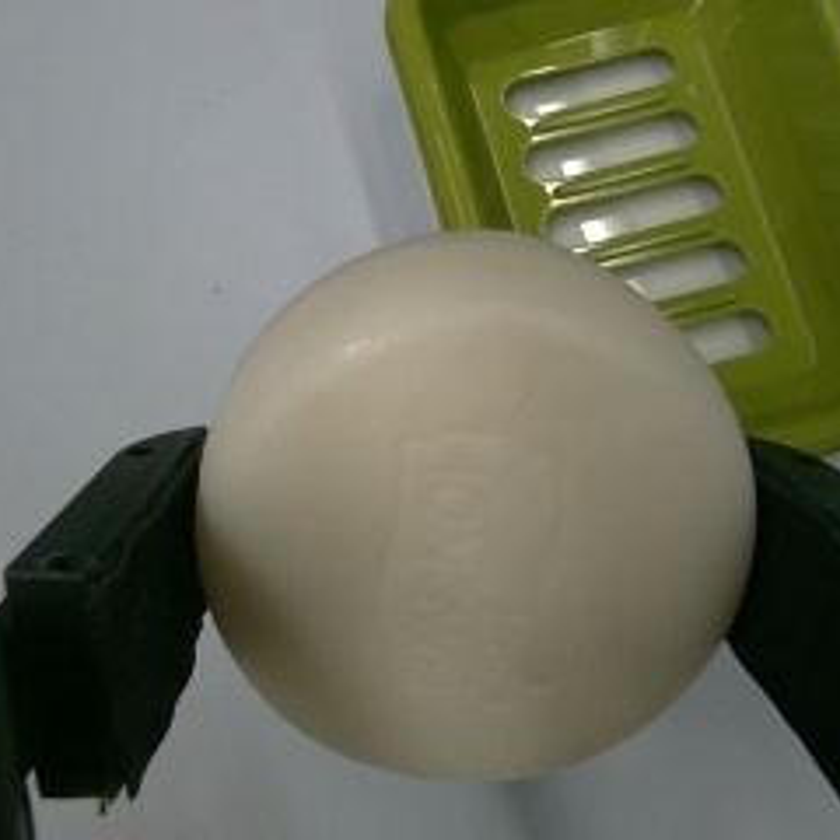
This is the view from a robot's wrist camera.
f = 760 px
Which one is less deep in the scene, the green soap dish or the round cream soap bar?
the round cream soap bar
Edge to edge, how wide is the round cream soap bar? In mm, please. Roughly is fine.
approximately 58 mm
